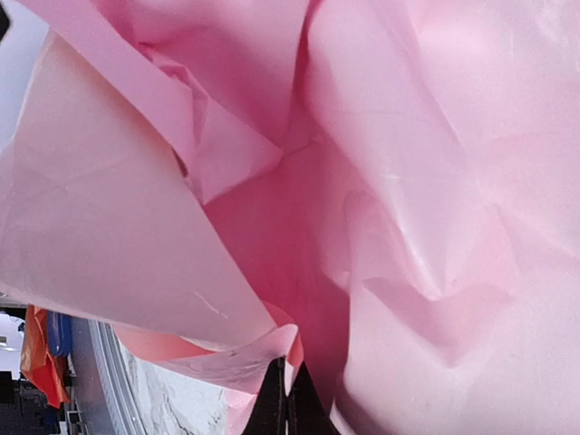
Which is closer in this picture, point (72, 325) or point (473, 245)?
point (473, 245)

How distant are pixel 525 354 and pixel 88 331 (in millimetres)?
517

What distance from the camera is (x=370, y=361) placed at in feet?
0.244

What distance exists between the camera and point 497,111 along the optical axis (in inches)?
2.50

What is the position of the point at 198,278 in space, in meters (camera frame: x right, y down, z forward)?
(-0.020, 0.015, 0.073)

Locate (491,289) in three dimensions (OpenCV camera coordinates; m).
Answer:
(0.050, 0.018, 0.062)

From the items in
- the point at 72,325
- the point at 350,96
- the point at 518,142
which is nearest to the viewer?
the point at 518,142

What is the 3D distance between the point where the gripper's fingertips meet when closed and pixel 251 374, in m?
0.012

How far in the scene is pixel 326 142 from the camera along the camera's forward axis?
0.314ft

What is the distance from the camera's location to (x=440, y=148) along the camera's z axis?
7.2 cm

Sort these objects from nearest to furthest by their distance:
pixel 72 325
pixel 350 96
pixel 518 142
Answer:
pixel 518 142 < pixel 350 96 < pixel 72 325

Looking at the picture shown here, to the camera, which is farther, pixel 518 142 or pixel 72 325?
pixel 72 325

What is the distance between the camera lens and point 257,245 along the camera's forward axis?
0.102 m

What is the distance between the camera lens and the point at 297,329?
3.71 inches

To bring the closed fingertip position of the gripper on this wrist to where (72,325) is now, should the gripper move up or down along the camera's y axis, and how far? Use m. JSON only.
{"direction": "down", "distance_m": 0.197}

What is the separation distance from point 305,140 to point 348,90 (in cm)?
2.3

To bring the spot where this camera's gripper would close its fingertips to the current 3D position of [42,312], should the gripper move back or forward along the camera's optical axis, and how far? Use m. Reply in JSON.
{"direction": "forward", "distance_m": 0.518}

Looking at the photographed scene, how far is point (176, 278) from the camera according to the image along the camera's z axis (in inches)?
2.75

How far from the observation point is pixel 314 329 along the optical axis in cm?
9.1

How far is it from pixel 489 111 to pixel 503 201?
23mm

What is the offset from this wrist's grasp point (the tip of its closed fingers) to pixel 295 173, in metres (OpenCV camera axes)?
(0.003, -0.066, 0.011)

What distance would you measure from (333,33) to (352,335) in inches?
3.58

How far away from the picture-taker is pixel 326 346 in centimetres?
8.7

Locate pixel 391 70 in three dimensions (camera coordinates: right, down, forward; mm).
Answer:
(30, -41, 78)

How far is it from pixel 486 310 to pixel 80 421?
793 mm

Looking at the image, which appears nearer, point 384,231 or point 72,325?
point 384,231

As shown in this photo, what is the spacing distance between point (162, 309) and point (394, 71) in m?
0.087
